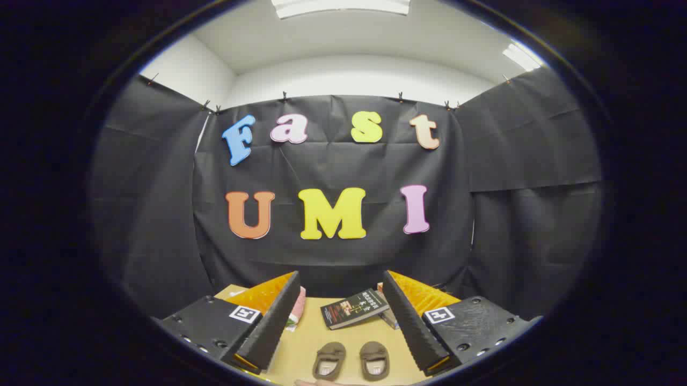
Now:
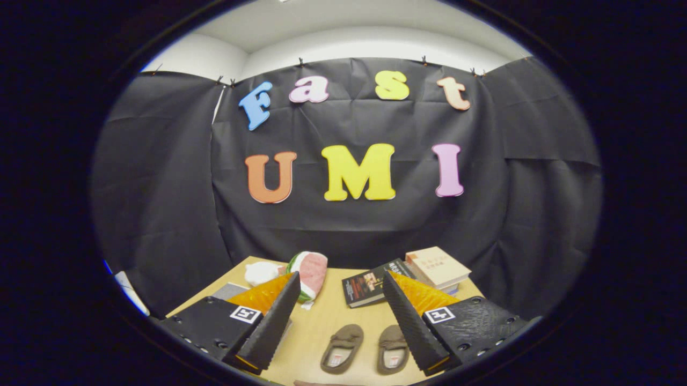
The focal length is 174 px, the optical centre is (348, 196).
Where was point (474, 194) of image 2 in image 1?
[440, 228]
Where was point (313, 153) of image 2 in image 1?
[291, 195]
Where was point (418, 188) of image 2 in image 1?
[387, 227]
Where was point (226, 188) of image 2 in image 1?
[207, 221]
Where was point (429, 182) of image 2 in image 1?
[397, 221]
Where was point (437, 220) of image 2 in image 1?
[406, 254]
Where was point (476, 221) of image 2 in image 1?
[444, 252]
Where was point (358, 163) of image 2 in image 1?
[332, 205]
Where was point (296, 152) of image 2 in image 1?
[274, 192]
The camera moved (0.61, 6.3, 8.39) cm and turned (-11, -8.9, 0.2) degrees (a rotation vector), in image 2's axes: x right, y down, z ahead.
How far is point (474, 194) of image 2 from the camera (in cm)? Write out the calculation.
Match in image 1: (440, 228)
Lens distortion: too large to triangulate
Estimated depth ≈ 74.3 cm
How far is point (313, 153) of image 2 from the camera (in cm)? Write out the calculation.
Match in image 1: (291, 195)
Lens distortion: too large to triangulate
Estimated depth ≈ 85.3 cm
